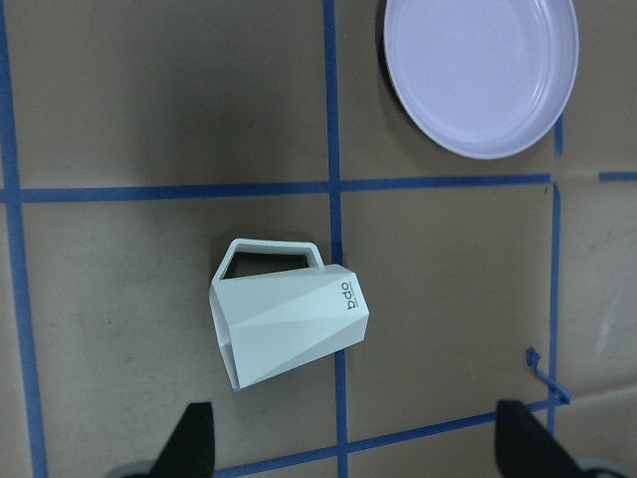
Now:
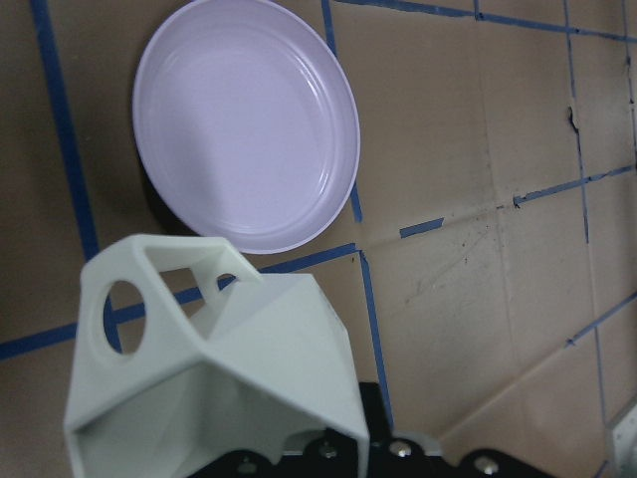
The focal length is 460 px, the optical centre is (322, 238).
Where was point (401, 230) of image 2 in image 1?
[601, 174]
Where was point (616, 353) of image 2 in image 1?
out of view
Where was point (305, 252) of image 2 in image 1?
[502, 171]
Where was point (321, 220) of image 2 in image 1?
[525, 141]
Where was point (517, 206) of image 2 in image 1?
out of view
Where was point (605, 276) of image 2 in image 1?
out of view
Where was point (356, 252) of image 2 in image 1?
[551, 184]
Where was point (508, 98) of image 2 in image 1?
out of view
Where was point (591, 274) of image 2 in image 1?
out of view
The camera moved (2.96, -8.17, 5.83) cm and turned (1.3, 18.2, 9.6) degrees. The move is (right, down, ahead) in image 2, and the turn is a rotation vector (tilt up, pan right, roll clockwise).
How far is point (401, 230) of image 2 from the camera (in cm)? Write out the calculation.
In image 1: (601, 174)
Lens distortion: small
Without the rotation = (601, 174) rotated by (-1.3, -18.2, -9.6) degrees = (417, 163)
Parallax in y = 163 - 230 = -67 px
Pixels from centre = 163 - 238 = -75 px
Depth = (focal length · move down - pixels from centre · move ahead) / parallax = (460 · (-8.17) - (-75) · 5.83) / (-67) = (-3758.2 - (-437.25)) / (-67) = -3320.95 / (-67) = 49.6 cm
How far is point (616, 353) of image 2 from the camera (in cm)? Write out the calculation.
In image 1: out of view, so can't triangulate
Estimated depth ≈ 83.8 cm
